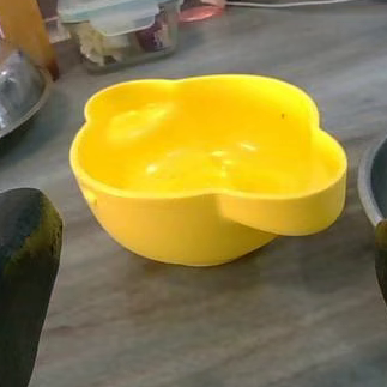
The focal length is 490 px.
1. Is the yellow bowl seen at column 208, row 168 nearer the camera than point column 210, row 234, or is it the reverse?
Point column 210, row 234
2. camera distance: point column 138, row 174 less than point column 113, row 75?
Yes
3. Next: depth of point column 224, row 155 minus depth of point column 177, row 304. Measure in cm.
Approx. 5.5 cm
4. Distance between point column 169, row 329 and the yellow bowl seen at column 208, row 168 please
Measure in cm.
Approx. 9.3 cm
